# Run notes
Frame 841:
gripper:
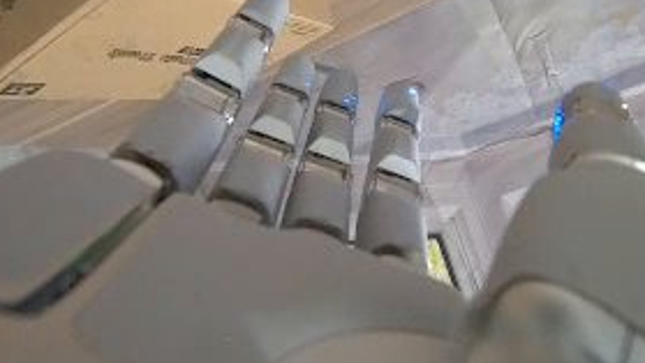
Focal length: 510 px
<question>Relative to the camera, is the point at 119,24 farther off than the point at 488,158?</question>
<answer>nope</answer>
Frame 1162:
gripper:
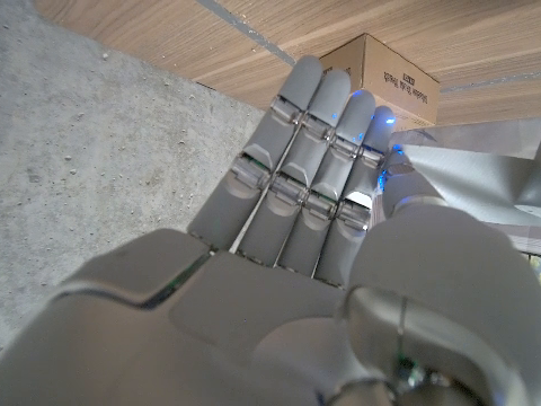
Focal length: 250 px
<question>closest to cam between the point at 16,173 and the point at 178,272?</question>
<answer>point at 178,272</answer>
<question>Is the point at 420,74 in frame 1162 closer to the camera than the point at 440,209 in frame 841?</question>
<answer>yep</answer>
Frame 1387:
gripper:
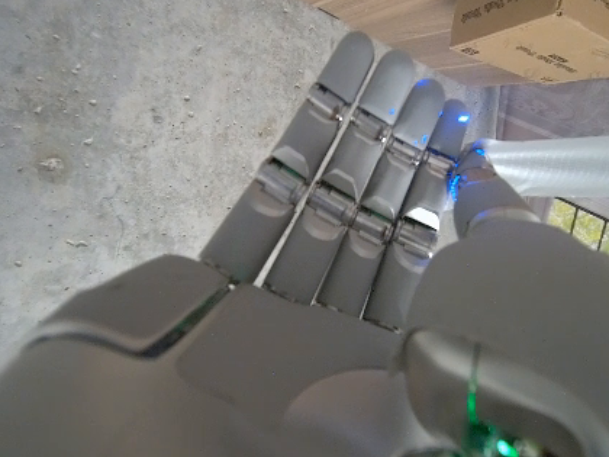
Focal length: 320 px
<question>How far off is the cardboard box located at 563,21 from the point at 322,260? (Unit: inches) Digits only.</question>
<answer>13.7</answer>
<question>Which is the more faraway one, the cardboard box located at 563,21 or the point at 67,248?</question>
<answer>point at 67,248</answer>
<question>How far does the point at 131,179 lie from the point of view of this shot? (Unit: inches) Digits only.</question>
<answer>16.9</answer>
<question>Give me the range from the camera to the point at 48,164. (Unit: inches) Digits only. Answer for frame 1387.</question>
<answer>15.1</answer>
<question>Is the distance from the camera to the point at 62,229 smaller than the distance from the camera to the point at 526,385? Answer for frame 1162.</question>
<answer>nope</answer>
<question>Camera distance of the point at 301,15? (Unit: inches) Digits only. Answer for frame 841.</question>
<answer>14.0</answer>
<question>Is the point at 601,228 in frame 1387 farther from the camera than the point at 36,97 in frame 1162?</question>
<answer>yep</answer>
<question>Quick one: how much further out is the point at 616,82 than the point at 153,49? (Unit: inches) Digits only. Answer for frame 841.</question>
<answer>11.1</answer>
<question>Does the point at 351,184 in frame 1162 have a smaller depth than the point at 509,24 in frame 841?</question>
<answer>yep</answer>
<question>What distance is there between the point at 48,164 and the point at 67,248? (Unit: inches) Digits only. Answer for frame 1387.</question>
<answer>3.4</answer>
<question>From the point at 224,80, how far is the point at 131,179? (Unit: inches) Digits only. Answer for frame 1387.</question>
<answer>6.6</answer>
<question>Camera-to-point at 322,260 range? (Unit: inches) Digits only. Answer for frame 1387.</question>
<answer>4.2</answer>
